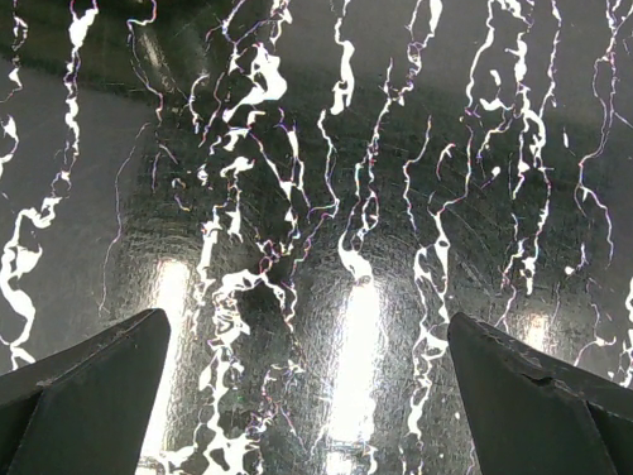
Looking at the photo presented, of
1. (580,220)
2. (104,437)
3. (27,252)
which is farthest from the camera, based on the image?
(580,220)

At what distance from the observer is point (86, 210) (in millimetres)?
321

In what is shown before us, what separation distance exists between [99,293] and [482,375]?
0.27 meters

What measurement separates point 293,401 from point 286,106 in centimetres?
20.0

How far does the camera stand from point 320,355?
0.33 m

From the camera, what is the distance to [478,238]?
35.0cm

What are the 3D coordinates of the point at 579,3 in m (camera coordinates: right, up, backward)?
(0.195, 0.174, -0.372)

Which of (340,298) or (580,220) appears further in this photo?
(580,220)

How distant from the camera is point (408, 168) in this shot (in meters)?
0.35

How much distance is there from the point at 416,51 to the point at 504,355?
292 millimetres

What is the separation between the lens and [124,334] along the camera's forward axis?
0.391ft

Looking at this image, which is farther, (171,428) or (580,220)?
(580,220)

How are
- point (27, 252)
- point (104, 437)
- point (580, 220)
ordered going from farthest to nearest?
point (580, 220)
point (27, 252)
point (104, 437)

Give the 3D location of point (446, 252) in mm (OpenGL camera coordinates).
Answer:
(91, -10, -347)

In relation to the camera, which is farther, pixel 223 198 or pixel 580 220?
pixel 580 220

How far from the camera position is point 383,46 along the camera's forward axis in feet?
1.15

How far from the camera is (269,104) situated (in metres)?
0.34

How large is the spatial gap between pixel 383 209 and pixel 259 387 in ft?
0.48

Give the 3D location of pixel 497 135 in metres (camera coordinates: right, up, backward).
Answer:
(0.130, 0.073, -0.357)

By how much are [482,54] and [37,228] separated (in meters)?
0.33

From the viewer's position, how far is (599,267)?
359 mm

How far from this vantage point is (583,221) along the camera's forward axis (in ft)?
1.18

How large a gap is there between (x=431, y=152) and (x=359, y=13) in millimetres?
109
